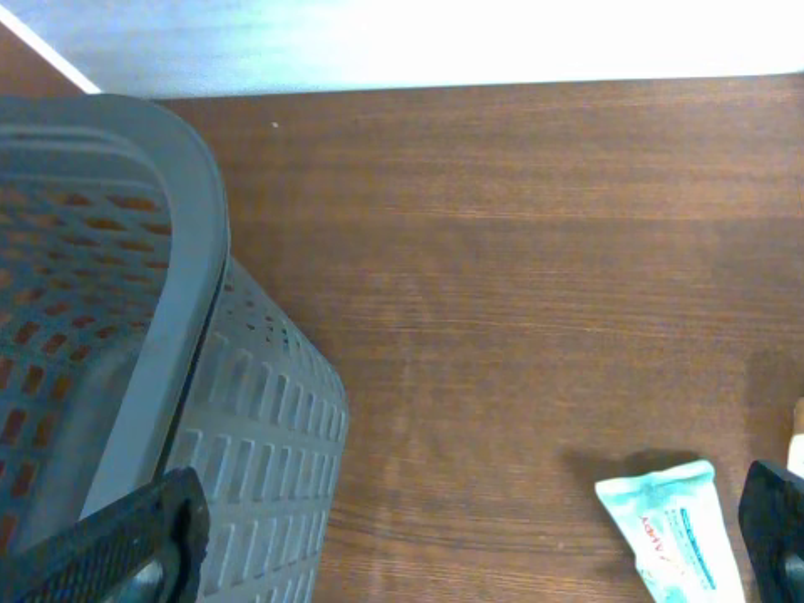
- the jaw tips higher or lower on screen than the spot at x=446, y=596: Higher.
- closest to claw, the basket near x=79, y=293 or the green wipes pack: The green wipes pack.
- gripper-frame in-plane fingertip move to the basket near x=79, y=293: Left: 297 mm; down: 99 mm.
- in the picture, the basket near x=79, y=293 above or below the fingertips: Above.
